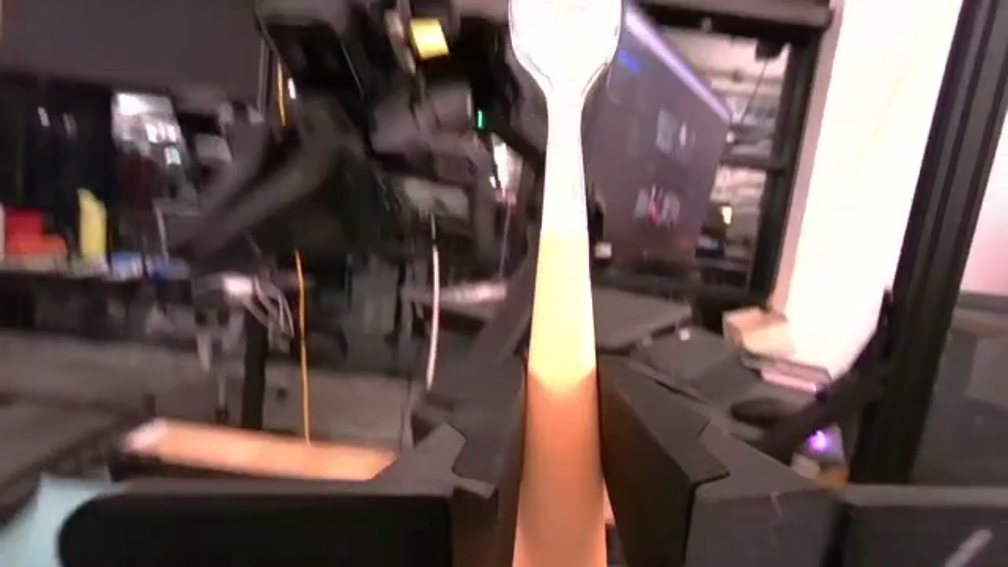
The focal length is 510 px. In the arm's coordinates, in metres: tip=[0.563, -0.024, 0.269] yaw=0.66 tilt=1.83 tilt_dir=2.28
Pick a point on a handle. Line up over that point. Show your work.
Handle: at (561, 378)
Where the gripper would land: (555, 377)
Gap right in the image ≈ 0.000 m
Gap up in the image ≈ -0.011 m
Image right, in the arm's axes = (cos(yaw), sin(yaw)) = (cos(0.66), sin(0.66)) = (0.790, 0.613)
Image up, in the arm's axes = (-sin(yaw), cos(yaw)) = (-0.613, 0.790)
Move = gap right × image right + gap up × image up = 0.000 × (0.790, 0.613) + (-0.011) × (-0.613, 0.790) = (0.007, -0.009) m
New position = tip + move = (0.563, -0.024) + (0.007, -0.009) = (0.570, -0.033) m
Length of the move = √(0.007² + (-0.009)²) = 0.011 m
Lined up already (within 0.02 m)? 0.011 < 0.02, so yes
